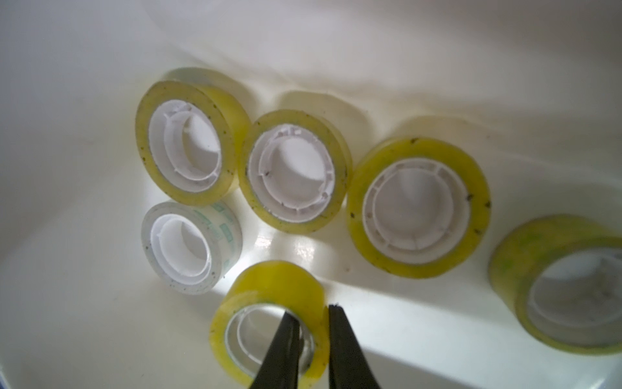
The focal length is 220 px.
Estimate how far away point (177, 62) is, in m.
0.104
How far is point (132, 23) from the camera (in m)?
0.103
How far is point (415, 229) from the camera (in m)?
0.098
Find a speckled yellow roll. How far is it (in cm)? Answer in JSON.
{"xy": [176, 101], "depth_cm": 9.1}
